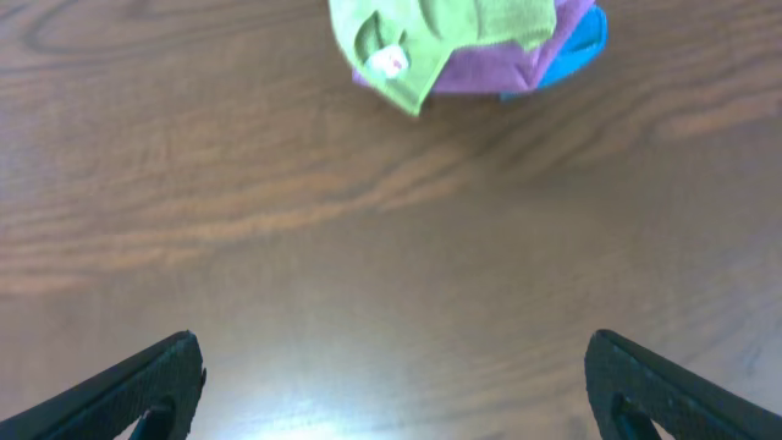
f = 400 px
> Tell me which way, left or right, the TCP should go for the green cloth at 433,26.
right
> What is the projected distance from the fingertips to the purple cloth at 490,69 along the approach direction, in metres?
about 0.247 metres
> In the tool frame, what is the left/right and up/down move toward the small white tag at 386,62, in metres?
left: 0.002 metres, up: 0.055 metres
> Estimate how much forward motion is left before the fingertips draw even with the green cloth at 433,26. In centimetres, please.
about 22.2 centimetres
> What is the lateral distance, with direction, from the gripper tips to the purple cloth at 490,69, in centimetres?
right: 7.6 centimetres
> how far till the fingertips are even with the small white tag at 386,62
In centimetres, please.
about 22.6 centimetres
